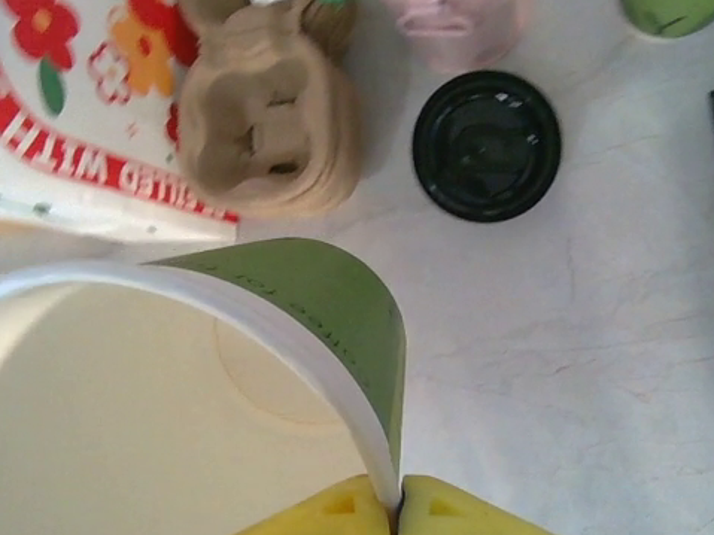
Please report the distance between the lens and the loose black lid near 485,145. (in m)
Maybe 0.371 m.

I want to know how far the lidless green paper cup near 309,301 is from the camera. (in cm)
9.2 cm.

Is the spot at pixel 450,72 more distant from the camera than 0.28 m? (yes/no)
yes

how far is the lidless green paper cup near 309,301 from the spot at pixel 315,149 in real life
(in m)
Estimated: 0.268 m.

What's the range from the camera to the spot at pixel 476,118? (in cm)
It's roughly 36.2 cm from the lens.

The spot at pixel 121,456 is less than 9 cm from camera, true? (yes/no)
no

